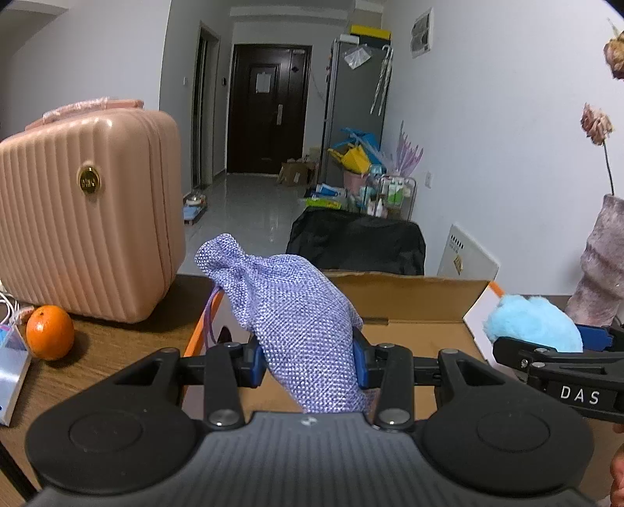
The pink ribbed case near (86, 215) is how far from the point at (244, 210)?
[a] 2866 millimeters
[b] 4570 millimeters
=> a
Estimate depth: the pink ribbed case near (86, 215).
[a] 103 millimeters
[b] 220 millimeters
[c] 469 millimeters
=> b
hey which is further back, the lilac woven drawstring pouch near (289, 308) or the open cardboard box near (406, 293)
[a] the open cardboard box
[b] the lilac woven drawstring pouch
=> a
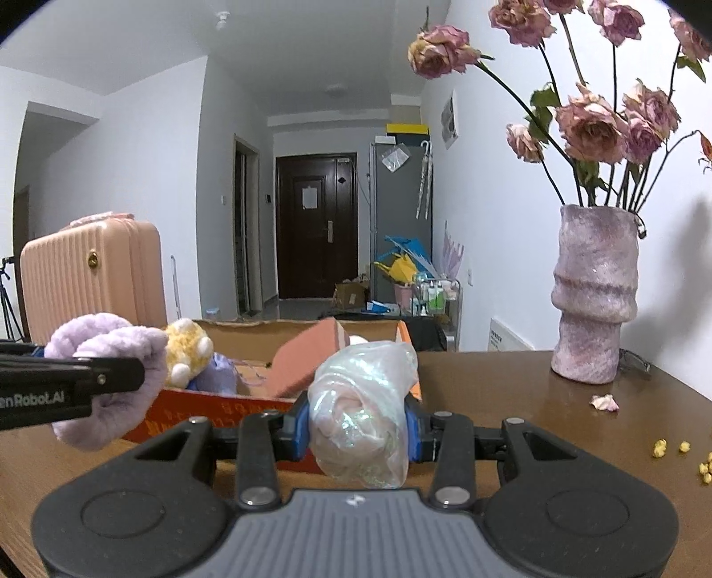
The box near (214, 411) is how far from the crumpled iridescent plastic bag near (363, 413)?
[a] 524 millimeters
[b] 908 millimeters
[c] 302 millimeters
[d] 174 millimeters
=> d
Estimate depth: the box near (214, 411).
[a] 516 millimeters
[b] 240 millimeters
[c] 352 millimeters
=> b
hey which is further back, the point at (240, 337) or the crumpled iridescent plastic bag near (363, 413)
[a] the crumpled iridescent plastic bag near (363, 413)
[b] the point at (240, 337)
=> b
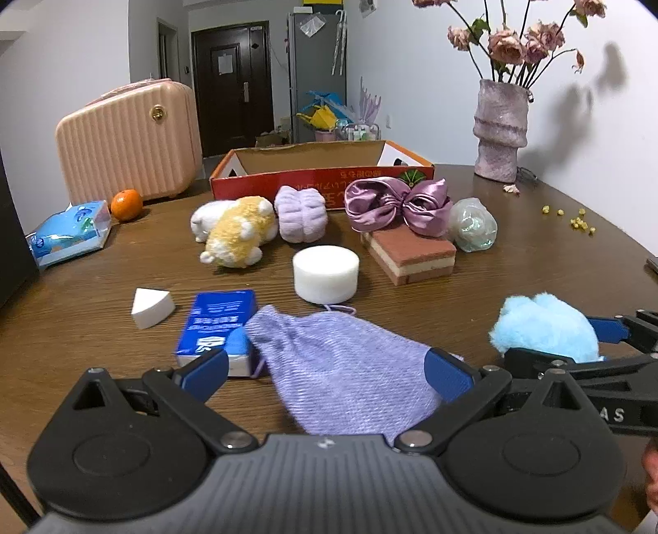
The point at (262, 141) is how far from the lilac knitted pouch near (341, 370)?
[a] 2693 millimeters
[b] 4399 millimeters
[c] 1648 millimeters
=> b
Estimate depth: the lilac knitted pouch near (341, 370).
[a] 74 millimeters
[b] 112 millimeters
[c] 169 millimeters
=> c
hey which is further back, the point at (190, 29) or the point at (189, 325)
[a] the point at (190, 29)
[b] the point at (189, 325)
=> a
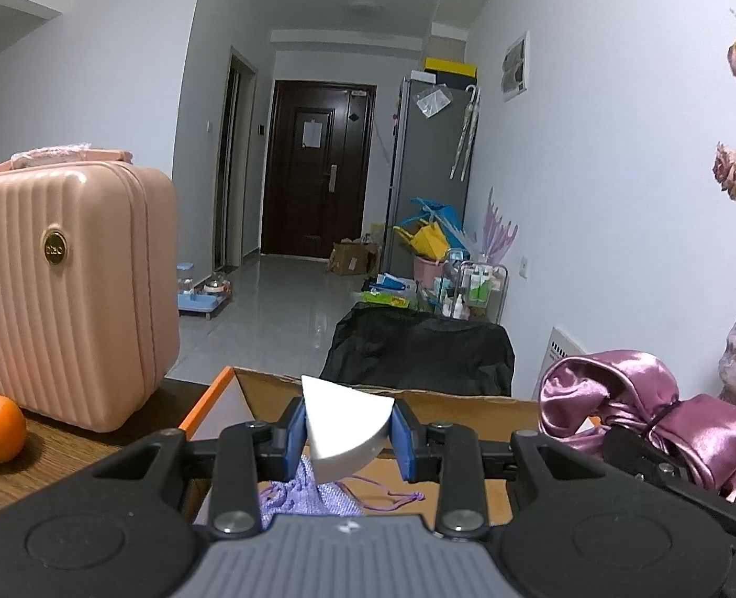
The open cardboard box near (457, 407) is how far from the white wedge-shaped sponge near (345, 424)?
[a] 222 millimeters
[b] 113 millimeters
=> a
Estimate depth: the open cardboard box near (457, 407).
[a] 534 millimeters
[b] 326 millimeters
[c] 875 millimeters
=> b
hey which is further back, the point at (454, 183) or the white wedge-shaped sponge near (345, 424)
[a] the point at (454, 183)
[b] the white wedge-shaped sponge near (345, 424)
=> a
